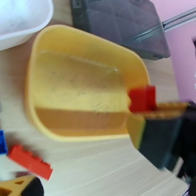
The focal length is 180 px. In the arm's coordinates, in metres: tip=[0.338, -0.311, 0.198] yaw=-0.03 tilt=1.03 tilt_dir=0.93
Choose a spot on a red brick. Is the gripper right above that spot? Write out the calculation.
Red brick: at (142, 99)
Spot straight below the gripper: (31, 165)
Gap right in the picture ≈ 0.087 m
Gap up in the picture ≈ 0.085 m
Picture right, in the arm's axes = (cos(yaw), sin(yaw)) = (cos(-0.03), sin(-0.03)) = (1.000, -0.030)
Picture up, in the arm's axes = (-sin(yaw), cos(yaw)) = (0.030, 1.000)
Move = gap right × picture right + gap up × picture up = 0.087 × (1.000, -0.030) + 0.085 × (0.030, 1.000) = (0.090, 0.082) m
Goal = tip + move = (0.338, -0.311) + (0.090, 0.082) = (0.428, -0.229) m
Distance to move = √(0.090² + 0.082²) = 0.122 m
Lined up (within 0.02 m)? 0.122 ≥ 0.02, so no
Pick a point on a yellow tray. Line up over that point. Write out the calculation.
Yellow tray: at (71, 124)
Spot straight below the gripper: (31, 165)
Gap right in the picture ≈ 0.076 m
Gap up in the picture ≈ 0.069 m
Picture right, in the arm's axes = (cos(yaw), sin(yaw)) = (cos(-0.03), sin(-0.03)) = (1.000, -0.030)
Picture up, in the arm's axes = (-sin(yaw), cos(yaw)) = (0.030, 1.000)
Move = gap right × picture right + gap up × picture up = 0.076 × (1.000, -0.030) + 0.069 × (0.030, 1.000) = (0.078, 0.067) m
Goal = tip + move = (0.338, -0.311) + (0.078, 0.067) = (0.416, -0.244) m
Distance to move = √(0.078² + 0.067²) = 0.103 m
Lined up before the move (within 0.02 m)? 0.103 ≥ 0.02, so no
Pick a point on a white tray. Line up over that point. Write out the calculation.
White tray: at (1, 42)
Spot straight below the gripper: (31, 165)
Gap right in the picture ≈ -0.073 m
Gap up in the picture ≈ 0.144 m
Picture right, in the arm's axes = (cos(yaw), sin(yaw)) = (cos(-0.03), sin(-0.03)) = (1.000, -0.030)
Picture up, in the arm's axes = (-sin(yaw), cos(yaw)) = (0.030, 1.000)
Move = gap right × picture right + gap up × picture up = -0.073 × (1.000, -0.030) + 0.144 × (0.030, 1.000) = (-0.069, 0.146) m
Goal = tip + move = (0.338, -0.311) + (-0.069, 0.146) = (0.269, -0.165) m
Distance to move = √((-0.069)² + 0.146²) = 0.161 m
Lined up before the move (within 0.02 m)? 0.161 ≥ 0.02, so no
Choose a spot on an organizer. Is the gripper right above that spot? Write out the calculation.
Organizer: at (122, 15)
Spot straight below the gripper: (31, 165)
Gap right in the picture ≈ 0.136 m
Gap up in the picture ≈ 0.310 m
Picture right, in the arm's axes = (cos(yaw), sin(yaw)) = (cos(-0.03), sin(-0.03)) = (1.000, -0.030)
Picture up, in the arm's axes = (-sin(yaw), cos(yaw)) = (0.030, 1.000)
Move = gap right × picture right + gap up × picture up = 0.136 × (1.000, -0.030) + 0.310 × (0.030, 1.000) = (0.145, 0.306) m
Goal = tip + move = (0.338, -0.311) + (0.145, 0.306) = (0.483, -0.005) m
Distance to move = √(0.145² + 0.306²) = 0.339 m
Lined up (within 0.02 m)? 0.339 ≥ 0.02, so no
